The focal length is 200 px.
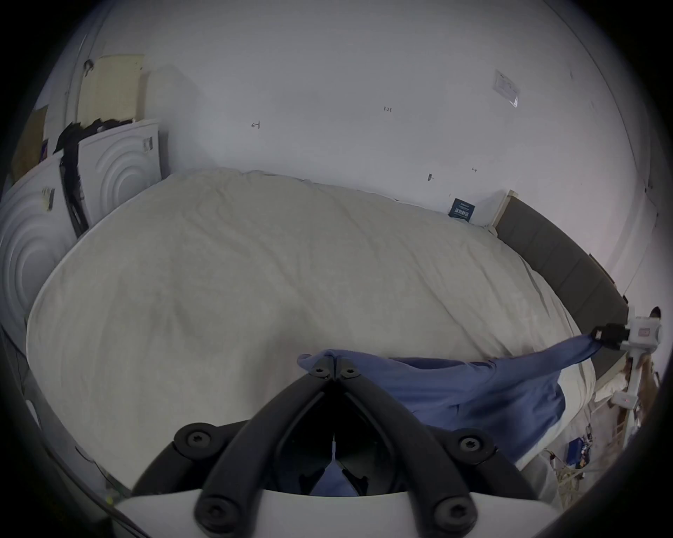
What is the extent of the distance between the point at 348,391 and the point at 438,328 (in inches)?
13.71

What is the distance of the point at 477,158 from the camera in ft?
2.836

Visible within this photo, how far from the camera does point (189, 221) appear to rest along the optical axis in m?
0.440

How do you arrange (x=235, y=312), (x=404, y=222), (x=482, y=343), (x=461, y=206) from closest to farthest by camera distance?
(x=235, y=312), (x=482, y=343), (x=404, y=222), (x=461, y=206)

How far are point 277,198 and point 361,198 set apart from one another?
38.1cm

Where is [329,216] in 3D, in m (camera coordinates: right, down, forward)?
(-0.022, -0.172, 0.625)

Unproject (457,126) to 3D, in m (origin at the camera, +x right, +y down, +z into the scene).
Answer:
(0.655, -0.778, 0.769)

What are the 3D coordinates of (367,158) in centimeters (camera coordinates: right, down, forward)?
(15.9, -58.2, 93.0)

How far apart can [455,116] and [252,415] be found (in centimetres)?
135.5

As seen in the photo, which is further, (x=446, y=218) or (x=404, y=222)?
(x=446, y=218)

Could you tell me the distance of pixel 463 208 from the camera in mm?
1070

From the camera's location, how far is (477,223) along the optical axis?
112.5 cm

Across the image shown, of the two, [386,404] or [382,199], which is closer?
[386,404]

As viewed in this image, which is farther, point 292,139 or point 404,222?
point 292,139

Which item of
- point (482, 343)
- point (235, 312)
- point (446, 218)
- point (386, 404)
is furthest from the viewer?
point (446, 218)

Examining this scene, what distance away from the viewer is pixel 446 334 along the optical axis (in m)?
0.348

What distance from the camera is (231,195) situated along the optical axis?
0.611m

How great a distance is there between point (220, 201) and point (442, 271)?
2.371 ft

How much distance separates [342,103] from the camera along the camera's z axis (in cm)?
75.2

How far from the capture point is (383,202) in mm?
884

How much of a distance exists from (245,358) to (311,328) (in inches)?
4.29

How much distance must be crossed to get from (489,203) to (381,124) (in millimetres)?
872

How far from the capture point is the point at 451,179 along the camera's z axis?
967mm
